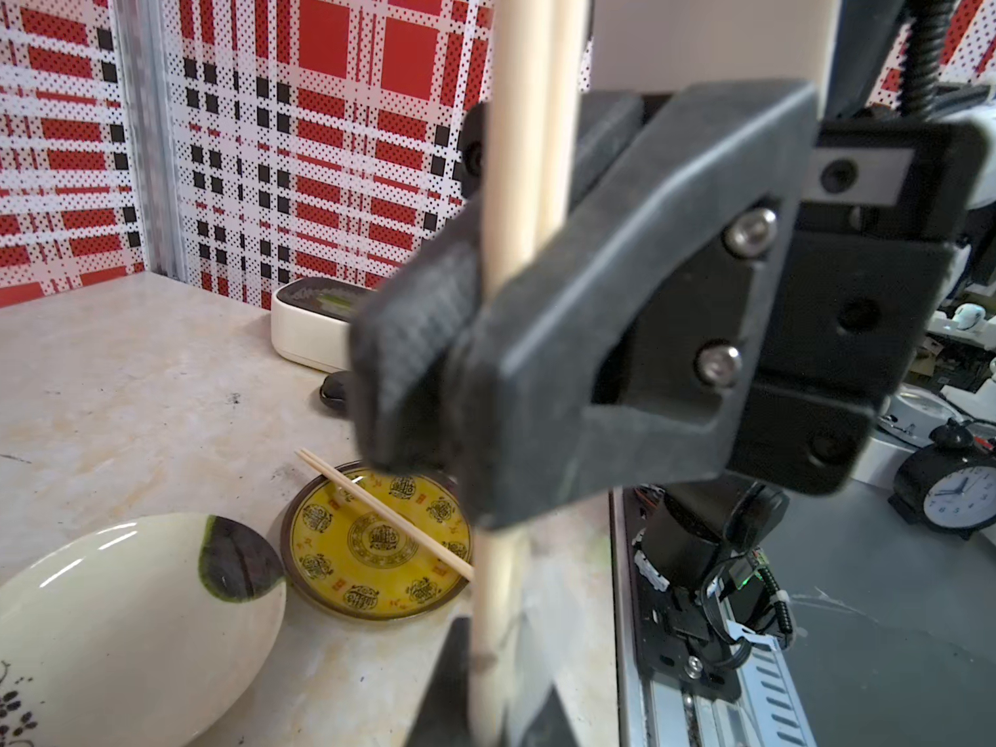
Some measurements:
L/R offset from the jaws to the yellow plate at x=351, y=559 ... Left: 9.9cm
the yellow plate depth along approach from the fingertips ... 17.5cm
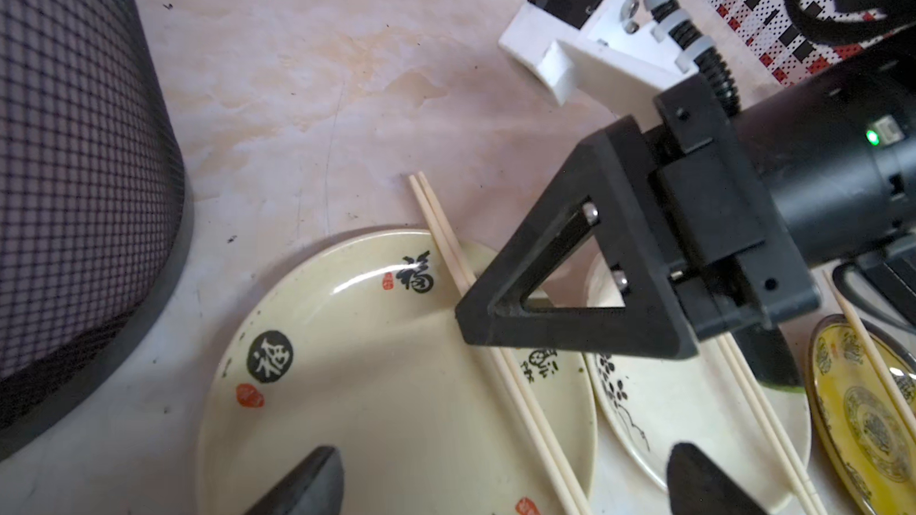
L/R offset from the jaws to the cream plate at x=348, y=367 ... Left: 6.4cm
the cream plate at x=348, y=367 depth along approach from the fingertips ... 6.1cm
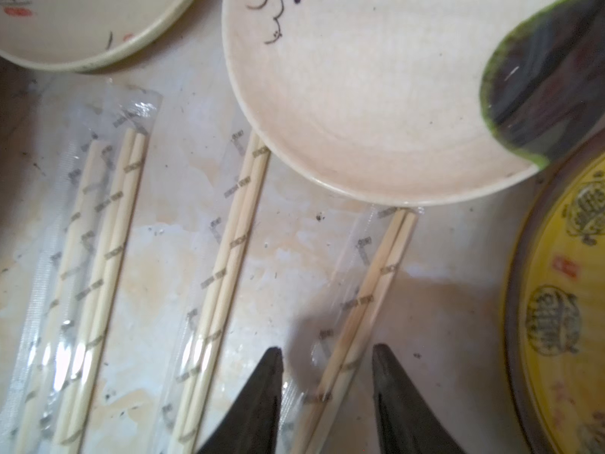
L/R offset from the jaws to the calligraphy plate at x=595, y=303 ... Right: 9.6cm
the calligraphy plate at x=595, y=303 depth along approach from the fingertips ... 0.7cm
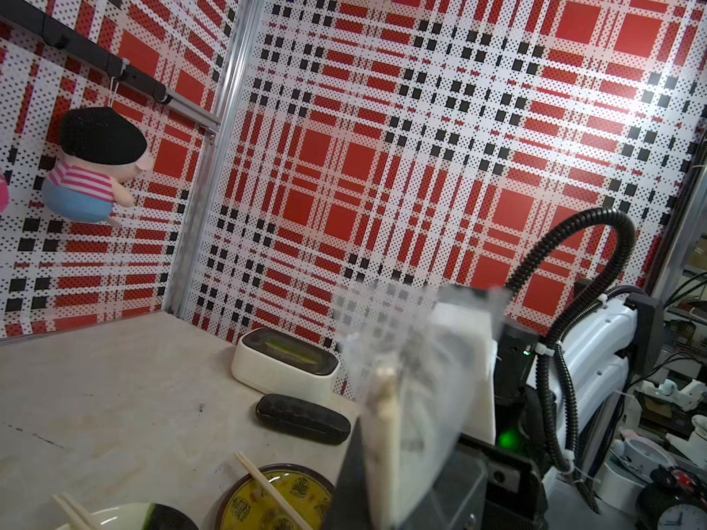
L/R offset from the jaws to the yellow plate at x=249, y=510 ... Left: 15.0cm
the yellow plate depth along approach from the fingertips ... 12.3cm
